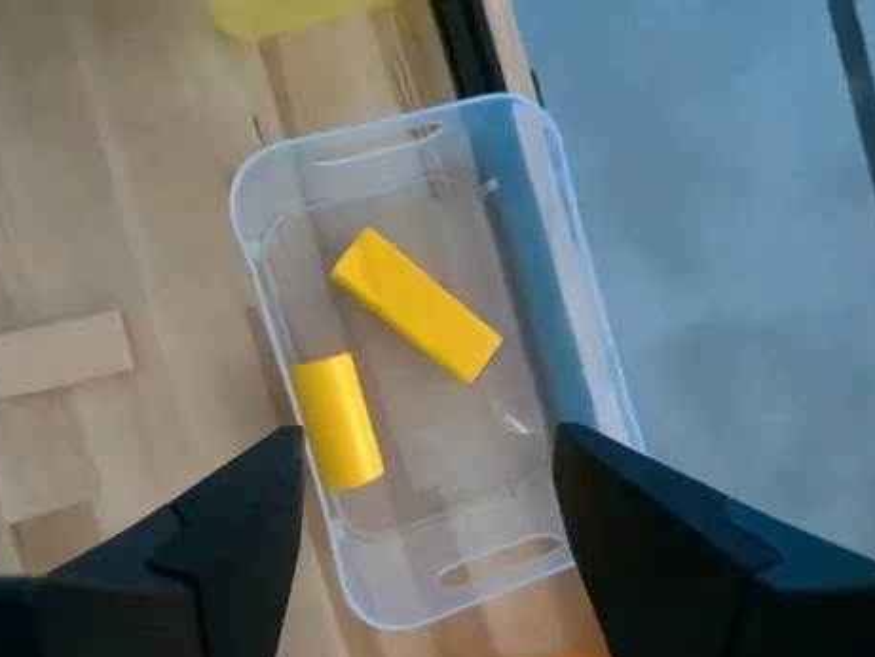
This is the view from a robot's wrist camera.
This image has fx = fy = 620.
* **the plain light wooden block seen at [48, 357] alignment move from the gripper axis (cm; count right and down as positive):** [-16.2, 5.0]
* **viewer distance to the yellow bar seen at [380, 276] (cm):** 30.2
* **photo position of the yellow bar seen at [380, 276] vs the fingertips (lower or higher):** higher
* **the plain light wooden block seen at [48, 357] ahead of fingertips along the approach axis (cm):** 16.5
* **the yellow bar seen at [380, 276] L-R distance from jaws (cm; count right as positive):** -0.9
